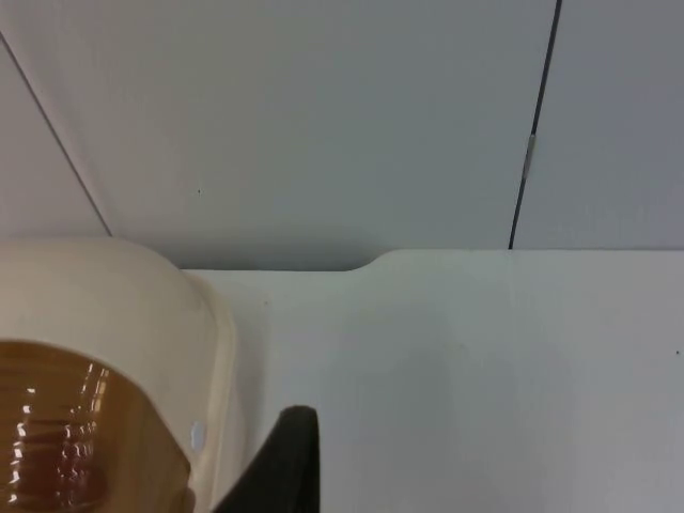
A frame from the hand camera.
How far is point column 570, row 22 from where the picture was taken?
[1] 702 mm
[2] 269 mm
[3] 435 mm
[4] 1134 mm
3
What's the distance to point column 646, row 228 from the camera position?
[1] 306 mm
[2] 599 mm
2
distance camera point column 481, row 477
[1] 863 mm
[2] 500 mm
2
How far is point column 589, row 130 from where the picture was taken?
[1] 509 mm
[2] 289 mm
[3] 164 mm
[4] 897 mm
1
